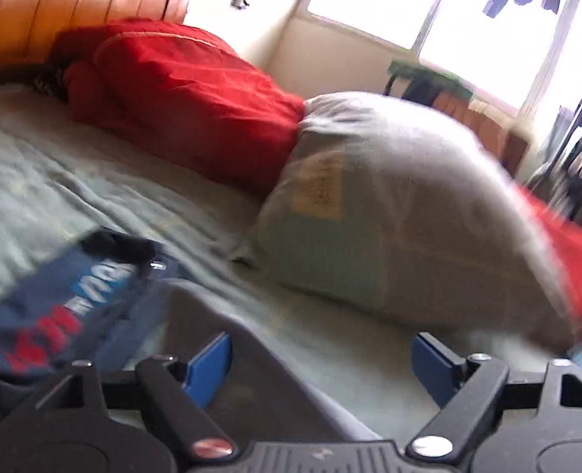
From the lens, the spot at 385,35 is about 2.0 m away.
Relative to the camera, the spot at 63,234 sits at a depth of 0.3 m.
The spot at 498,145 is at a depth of 1.4 m.
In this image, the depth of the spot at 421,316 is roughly 0.4 m.
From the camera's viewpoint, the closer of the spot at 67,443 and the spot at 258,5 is the spot at 67,443.
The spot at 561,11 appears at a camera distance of 1.5 m.
